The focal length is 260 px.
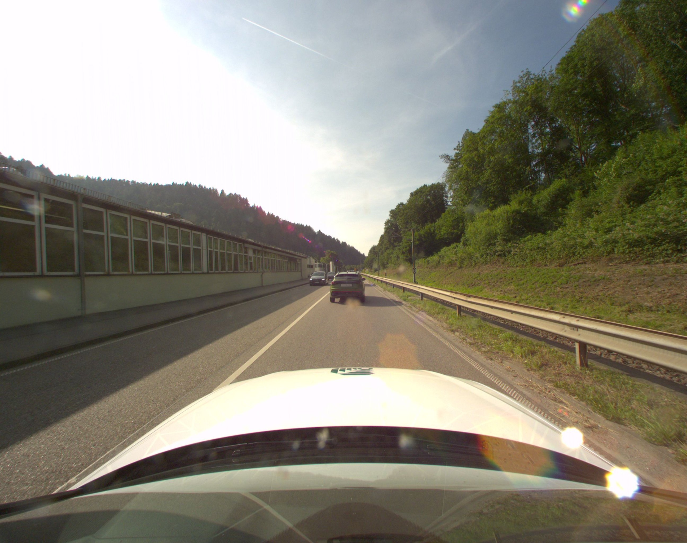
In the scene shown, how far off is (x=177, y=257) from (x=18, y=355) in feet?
31.4

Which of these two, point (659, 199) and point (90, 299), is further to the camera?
point (659, 199)

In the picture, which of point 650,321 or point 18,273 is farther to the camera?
point 650,321

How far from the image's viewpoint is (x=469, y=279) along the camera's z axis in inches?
996

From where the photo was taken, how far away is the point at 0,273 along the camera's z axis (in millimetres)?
7622

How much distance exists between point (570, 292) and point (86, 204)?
21.0 metres

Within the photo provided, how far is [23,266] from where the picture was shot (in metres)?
8.00

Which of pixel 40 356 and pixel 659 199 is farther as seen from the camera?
pixel 659 199

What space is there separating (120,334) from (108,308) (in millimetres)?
4622

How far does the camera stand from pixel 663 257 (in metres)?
12.0

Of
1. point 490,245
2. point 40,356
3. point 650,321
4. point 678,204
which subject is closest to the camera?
point 40,356

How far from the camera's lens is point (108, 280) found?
31.4ft

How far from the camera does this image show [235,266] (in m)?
20.0

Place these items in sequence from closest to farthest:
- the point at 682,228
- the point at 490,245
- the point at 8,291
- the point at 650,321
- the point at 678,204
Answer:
the point at 8,291
the point at 650,321
the point at 682,228
the point at 678,204
the point at 490,245

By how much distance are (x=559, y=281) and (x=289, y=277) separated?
3032 cm

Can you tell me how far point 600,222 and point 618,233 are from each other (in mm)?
6879

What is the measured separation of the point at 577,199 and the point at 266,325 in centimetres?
3000

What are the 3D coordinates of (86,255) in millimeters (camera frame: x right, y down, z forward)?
(-8852, -464, 8676)

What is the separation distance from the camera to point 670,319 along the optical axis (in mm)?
8329

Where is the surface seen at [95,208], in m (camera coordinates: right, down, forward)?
(-8.98, -2.14, 9.12)

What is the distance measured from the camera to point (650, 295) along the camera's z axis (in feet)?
32.4

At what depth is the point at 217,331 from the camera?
6.78m

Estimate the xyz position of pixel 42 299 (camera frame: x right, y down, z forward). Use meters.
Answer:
(-8.95, 0.86, 7.51)
